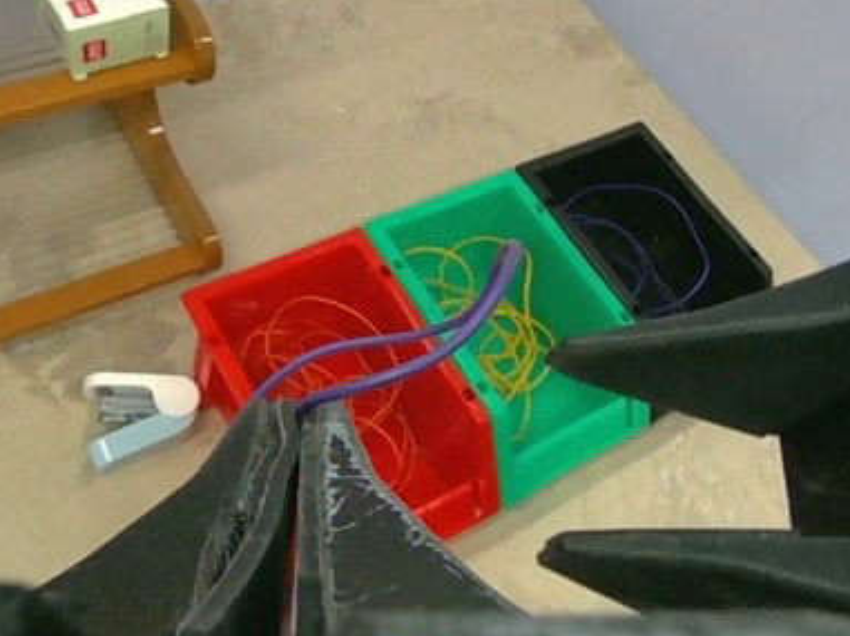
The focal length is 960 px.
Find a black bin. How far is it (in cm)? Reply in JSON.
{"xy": [661, 246], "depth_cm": 69.5}
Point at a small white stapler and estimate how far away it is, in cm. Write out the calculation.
Pixel: (150, 402)
Endpoints: (101, 420), (194, 414)
Span in the image = √((194 − 101)² + (420 − 414)²) = 93 px
Real span ≈ 5.5 cm
Distance from the camera = focal length × real span ÷ span in the image = 960 × 5.5 ÷ 93 = 56.8 cm
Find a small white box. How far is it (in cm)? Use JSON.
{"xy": [103, 7], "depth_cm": 48.1}
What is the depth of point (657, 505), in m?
0.607
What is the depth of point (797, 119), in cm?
78.5
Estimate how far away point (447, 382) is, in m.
0.538
